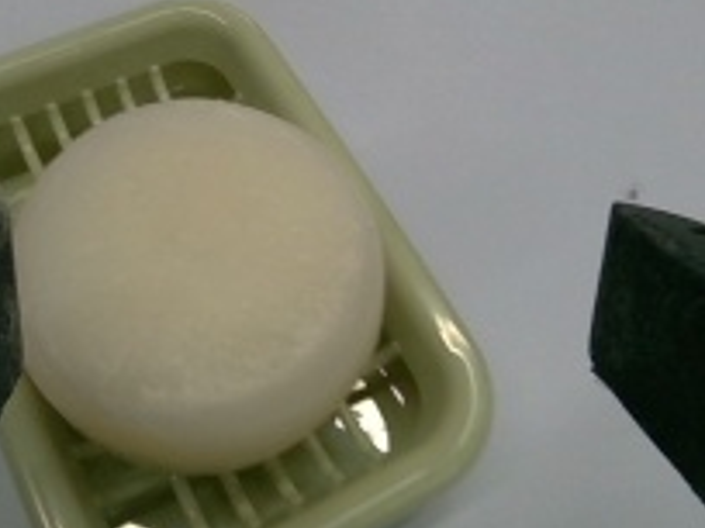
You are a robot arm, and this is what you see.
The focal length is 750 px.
[request] How far is the green slatted dish at (437, 360) from point (5, 25)?
[reply] 15.0 cm
[request] How far is the round cream soap at (195, 277) from point (88, 39)?
[reply] 7.4 cm
[request] How far is point (139, 143) from point (634, 350)?
[reply] 8.4 cm
